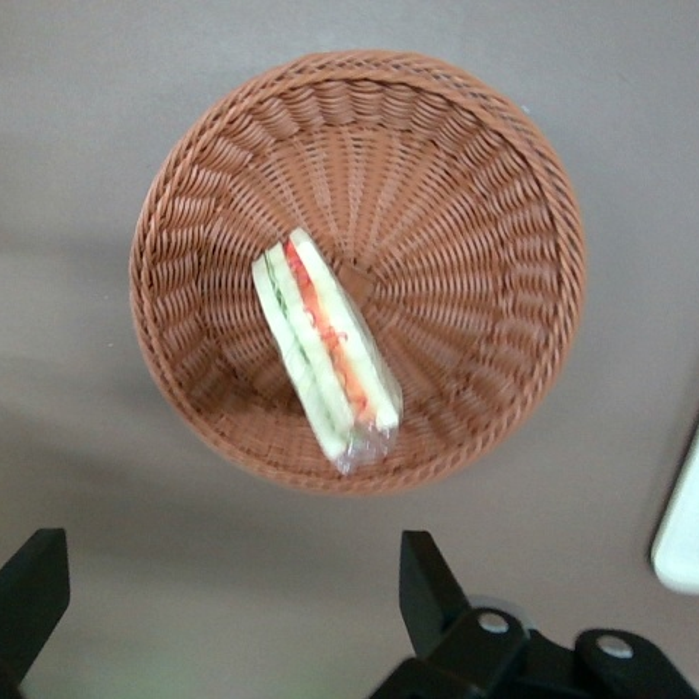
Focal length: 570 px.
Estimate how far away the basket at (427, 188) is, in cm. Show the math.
Actual size ≈ 28.8 cm
Edges: (130, 272), (583, 272)
Apparent size = 583 - 130 = 453 px
Distance from the camera = focal length · actual size / apparent size = 570 · 28.8 / 453 = 36.2 cm
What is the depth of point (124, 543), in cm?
50.7
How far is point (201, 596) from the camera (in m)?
0.522
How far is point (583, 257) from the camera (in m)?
0.347
